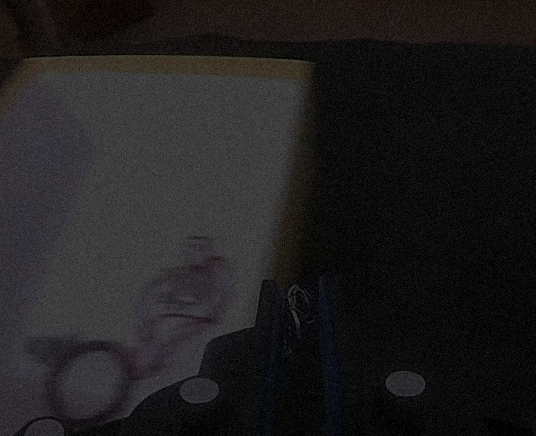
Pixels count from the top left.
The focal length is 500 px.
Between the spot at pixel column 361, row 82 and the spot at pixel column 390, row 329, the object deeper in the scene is the spot at pixel column 361, row 82.
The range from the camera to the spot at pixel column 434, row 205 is 386mm.
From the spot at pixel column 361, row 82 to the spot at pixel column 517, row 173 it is 183mm.
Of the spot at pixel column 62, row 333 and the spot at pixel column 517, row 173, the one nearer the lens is the spot at pixel column 62, row 333.
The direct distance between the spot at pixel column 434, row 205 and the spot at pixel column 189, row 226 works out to 197mm.
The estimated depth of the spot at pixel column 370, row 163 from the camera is 419mm.
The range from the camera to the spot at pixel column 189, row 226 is 390mm.
